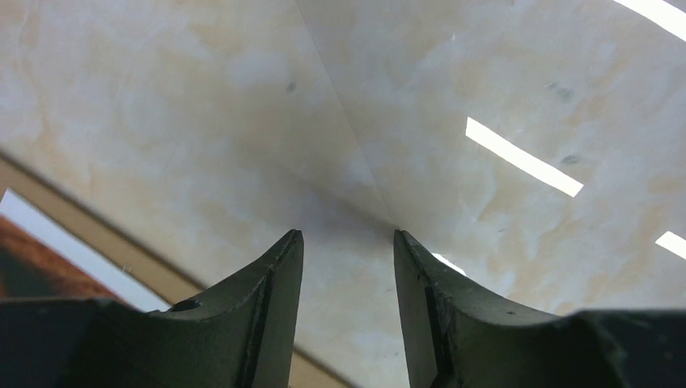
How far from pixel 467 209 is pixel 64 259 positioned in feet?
0.674

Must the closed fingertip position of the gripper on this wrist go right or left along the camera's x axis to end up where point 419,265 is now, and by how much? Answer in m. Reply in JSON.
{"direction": "right", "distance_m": 0.020}

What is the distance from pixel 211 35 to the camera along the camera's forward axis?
13.4 cm

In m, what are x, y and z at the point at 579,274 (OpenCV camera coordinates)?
(0.096, 0.034, 0.144)

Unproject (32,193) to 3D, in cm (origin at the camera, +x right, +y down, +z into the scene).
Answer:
(-15.9, 0.0, 17.4)

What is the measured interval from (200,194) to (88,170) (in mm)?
58

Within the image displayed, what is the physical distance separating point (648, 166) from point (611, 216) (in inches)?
0.85

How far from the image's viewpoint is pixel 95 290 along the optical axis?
0.186m

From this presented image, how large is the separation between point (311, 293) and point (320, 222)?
0.039 m

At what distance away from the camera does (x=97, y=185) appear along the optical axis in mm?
168

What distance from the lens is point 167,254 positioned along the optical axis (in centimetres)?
17.5

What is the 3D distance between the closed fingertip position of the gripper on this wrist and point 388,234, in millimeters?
18

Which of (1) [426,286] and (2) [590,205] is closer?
(1) [426,286]

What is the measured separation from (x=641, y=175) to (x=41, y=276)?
28.8 cm

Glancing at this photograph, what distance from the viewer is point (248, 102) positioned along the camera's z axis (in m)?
0.141

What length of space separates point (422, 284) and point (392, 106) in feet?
0.234

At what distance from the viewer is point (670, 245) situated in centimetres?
13.4

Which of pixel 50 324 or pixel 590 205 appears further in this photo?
pixel 590 205

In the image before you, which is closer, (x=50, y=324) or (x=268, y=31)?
(x=50, y=324)

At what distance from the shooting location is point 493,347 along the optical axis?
4.8cm

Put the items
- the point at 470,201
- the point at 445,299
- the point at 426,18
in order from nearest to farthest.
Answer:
the point at 445,299 < the point at 426,18 < the point at 470,201

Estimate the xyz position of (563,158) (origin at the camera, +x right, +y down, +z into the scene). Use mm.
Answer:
(80, -13, 129)

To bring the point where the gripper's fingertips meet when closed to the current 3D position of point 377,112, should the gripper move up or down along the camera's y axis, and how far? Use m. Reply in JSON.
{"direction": "up", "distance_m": 0.050}

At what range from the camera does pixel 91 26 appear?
0.141 meters

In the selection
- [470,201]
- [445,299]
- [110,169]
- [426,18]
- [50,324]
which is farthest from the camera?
[110,169]

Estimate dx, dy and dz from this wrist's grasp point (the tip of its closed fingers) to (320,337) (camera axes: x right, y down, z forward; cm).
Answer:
(-1.4, 5.4, 2.9)

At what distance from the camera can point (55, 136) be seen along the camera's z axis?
0.162 metres
